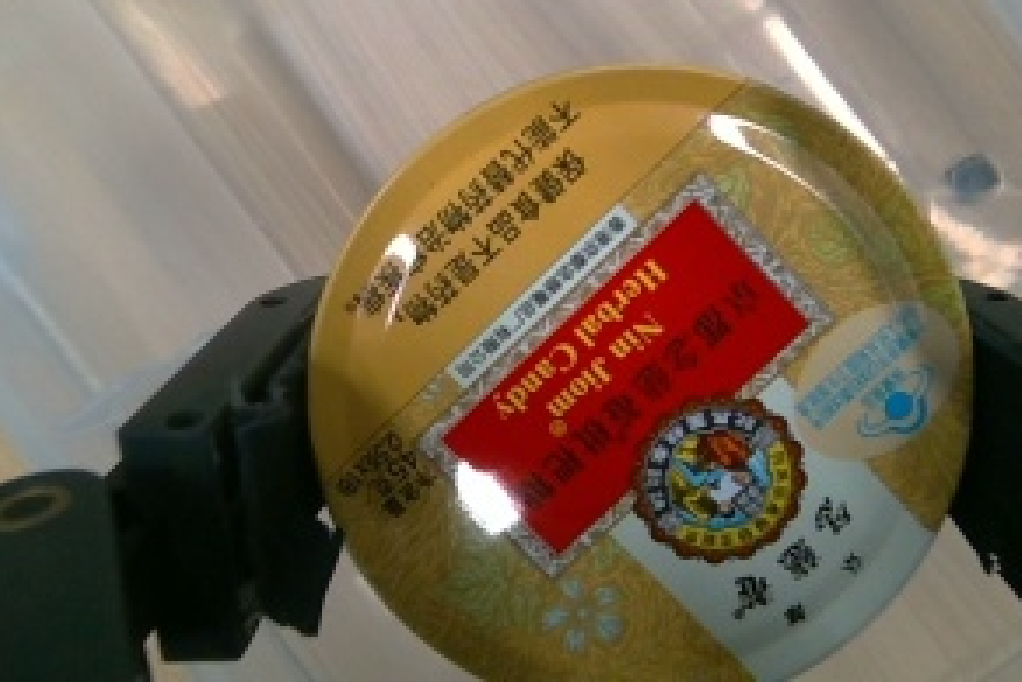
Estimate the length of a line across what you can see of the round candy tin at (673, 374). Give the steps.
True size ≈ 6.4 cm
Opposite edges: (313, 374), (967, 374)
Apparent size = 967 − 313 = 654 px
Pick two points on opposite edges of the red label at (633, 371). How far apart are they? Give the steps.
True size ≈ 3.2 cm
Opposite edges: (509, 489), (752, 261)
Apparent size = √((752 − 509)² + (489 − 261)²) = 333 px
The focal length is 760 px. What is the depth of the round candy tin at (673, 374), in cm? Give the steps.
Depth = focal length × true size ÷ apparent size = 760 × 6.4 ÷ 654 = 7.4 cm
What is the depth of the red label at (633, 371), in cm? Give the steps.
Depth = focal length × true size ÷ apparent size = 760 × 3.2 ÷ 333 = 7.3 cm
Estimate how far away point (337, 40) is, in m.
0.188
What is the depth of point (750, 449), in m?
0.072
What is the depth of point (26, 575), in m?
0.053
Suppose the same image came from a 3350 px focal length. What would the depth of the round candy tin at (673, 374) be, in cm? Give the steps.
Depth = focal length × true size ÷ apparent size = 3350 × 6.4 ÷ 654 = 32.8 cm
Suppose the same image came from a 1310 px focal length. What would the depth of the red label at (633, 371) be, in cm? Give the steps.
Depth = focal length × true size ÷ apparent size = 1310 × 3.2 ÷ 333 = 12.6 cm
